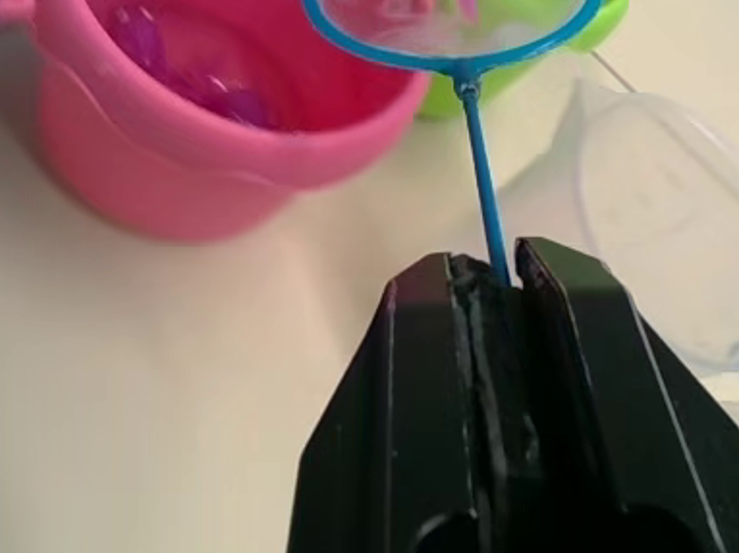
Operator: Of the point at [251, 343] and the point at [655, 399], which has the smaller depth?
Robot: The point at [655, 399].
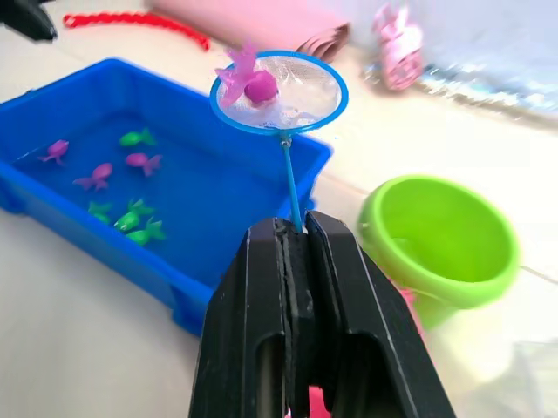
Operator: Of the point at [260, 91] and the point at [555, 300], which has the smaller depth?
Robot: The point at [260, 91].
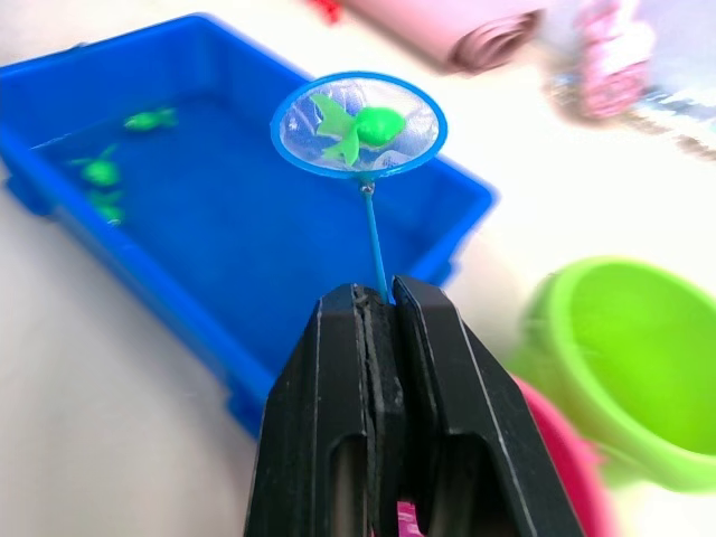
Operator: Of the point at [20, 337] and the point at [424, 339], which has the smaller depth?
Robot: The point at [424, 339].
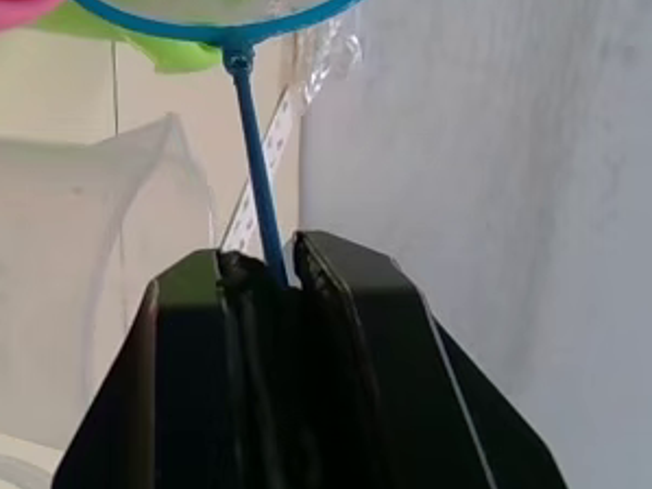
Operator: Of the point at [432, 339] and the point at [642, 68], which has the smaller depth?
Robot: The point at [432, 339].
